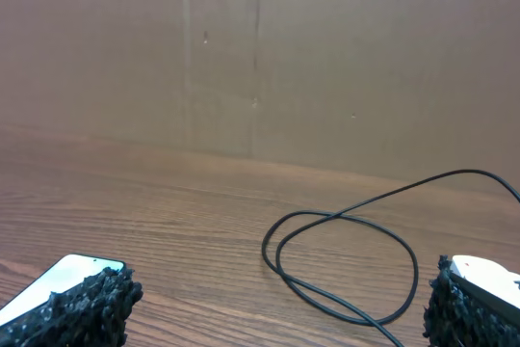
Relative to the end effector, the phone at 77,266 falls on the left.
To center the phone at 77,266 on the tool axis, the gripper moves 22.1 cm left and 15.8 cm down.
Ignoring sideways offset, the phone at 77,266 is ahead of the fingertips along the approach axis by 18.6 cm.
